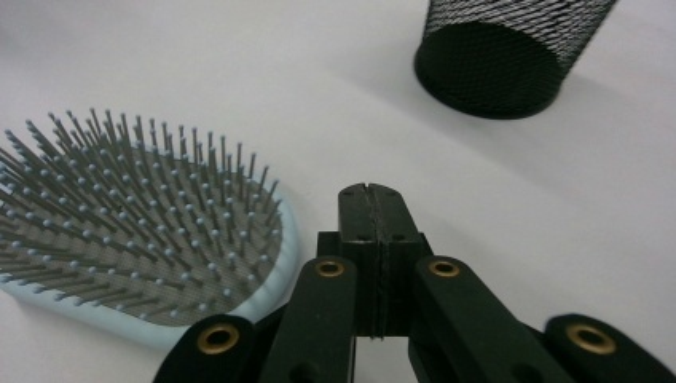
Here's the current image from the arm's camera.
**Question:** How far is the spot at pixel (605, 122) from where the picture was taken (centimetres)? Answer in a sentence.
**Answer:** I'd estimate 17.9 centimeters.

**Question:** Quick one: depth of the spot at pixel (94, 305) (centimetres)? Tell me briefly.
**Answer:** Estimated at 11.4 centimeters.

**Question:** Less than 30 centimeters from the camera: is that where the spot at pixel (624, 280) is? (yes/no)
**Answer:** yes

**Question:** Of the spot at pixel (515, 128) and the spot at pixel (169, 292), which is a longer way from the camera? Answer in a sentence.
**Answer:** The spot at pixel (515, 128) is the farther one.

